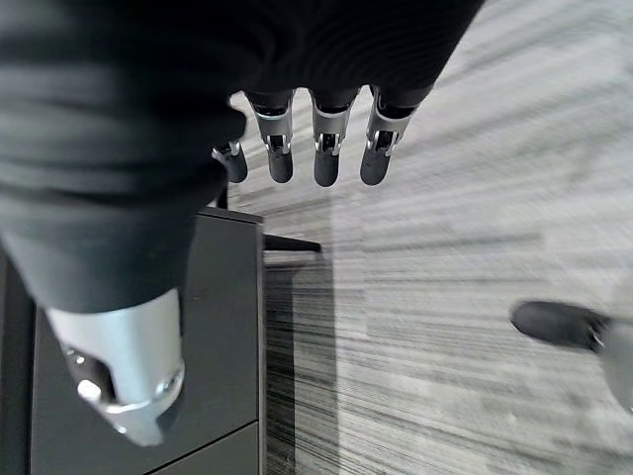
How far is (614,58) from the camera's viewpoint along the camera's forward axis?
0.452 m

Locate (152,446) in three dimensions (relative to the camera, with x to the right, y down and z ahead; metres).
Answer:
(-0.198, 0.261, 0.420)

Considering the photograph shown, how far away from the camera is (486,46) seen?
579mm

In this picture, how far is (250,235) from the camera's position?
57.8cm

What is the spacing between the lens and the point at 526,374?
0.492 metres

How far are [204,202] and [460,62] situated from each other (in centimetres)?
72.6

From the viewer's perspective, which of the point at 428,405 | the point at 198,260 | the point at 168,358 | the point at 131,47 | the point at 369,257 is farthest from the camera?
the point at 369,257

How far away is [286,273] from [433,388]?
0.439 meters

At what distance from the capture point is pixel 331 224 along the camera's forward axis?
30.84 inches

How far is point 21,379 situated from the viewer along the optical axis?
32.8cm

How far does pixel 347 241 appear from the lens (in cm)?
74.5

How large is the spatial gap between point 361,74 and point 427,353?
2.000 feet

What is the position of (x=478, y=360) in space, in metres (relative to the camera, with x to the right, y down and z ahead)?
(0.303, 0.187, 0.539)

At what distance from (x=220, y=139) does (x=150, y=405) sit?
61 mm

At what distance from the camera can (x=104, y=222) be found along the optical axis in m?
0.050

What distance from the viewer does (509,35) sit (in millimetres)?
555

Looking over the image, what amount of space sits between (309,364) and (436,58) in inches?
30.39

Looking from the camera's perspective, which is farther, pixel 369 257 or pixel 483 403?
pixel 369 257

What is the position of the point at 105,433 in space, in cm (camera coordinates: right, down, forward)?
(-23.7, 22.1, 38.0)

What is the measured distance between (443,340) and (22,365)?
61.0 centimetres

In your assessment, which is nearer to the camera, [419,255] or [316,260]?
[419,255]

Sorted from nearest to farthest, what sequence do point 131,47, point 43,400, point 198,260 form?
point 131,47 → point 43,400 → point 198,260
